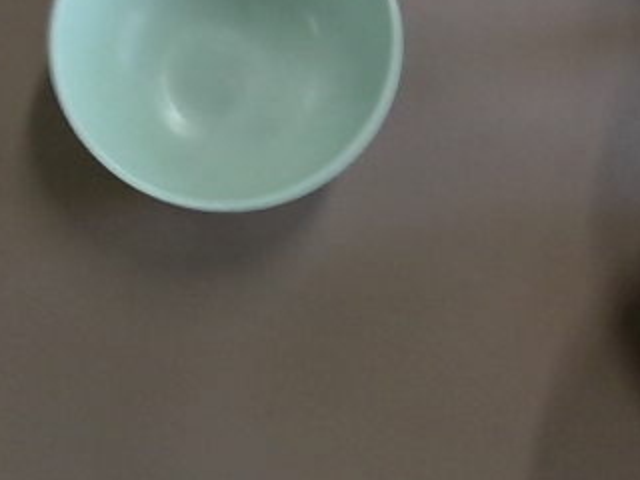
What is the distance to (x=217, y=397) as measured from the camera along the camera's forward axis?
403 millimetres

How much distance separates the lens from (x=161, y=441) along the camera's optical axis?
398 mm

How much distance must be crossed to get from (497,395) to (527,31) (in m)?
0.17

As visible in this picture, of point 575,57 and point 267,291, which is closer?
point 267,291

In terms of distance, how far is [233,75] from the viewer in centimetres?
41.5

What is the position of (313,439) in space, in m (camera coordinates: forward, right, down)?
(0.407, -0.004, 0.084)

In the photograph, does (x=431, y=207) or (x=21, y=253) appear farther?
(x=431, y=207)

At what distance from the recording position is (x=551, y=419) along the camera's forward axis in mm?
421

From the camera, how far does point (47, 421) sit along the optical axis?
1.289 feet

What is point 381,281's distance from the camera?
41.7 cm

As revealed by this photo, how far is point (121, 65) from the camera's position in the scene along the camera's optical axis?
0.40 metres

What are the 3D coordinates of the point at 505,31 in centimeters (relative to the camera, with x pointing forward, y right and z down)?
(43.5, 8.7, -9.8)

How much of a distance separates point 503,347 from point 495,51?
0.14m

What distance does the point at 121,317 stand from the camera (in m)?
0.40

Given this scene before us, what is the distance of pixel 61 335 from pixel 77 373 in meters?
0.02

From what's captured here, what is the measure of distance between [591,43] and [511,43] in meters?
0.04

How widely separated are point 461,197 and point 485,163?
0.02m

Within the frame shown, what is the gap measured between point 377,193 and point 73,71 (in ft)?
0.47

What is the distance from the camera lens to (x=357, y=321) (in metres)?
0.41

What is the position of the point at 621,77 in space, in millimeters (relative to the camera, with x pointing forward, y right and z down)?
(440, 140, -77)
